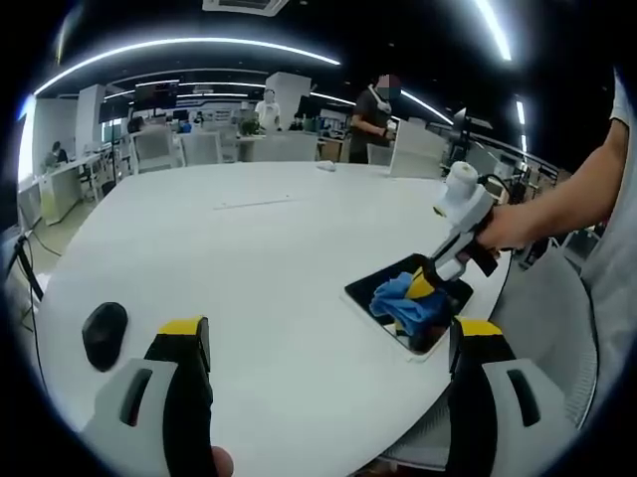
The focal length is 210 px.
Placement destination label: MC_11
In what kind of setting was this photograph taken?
An open-plan office.

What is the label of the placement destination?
MC_11

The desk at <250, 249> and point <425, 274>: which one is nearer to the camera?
Point <425, 274>.

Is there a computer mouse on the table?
Yes, there is.

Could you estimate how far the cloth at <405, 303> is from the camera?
27.5 cm.

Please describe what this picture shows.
A wide-angle view shows a white table in an office with a dark mouse and a tray holding a blue cloth, while a person's hand holds a gripper device over the tray and other people are visible in the background.

